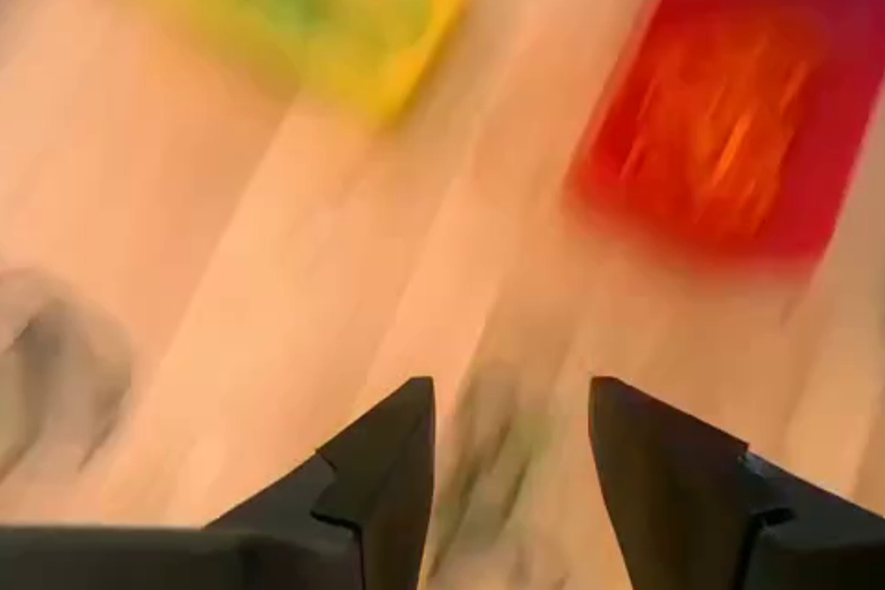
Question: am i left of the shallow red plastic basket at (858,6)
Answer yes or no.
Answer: Yes

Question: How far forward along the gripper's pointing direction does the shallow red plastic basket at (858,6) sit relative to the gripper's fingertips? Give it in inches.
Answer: 10.2 inches

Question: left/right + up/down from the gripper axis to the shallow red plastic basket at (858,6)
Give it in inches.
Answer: 8.0 inches right / 4.0 inches up

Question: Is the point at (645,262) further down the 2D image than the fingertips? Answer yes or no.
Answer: No

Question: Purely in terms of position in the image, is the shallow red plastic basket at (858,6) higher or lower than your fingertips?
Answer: Higher

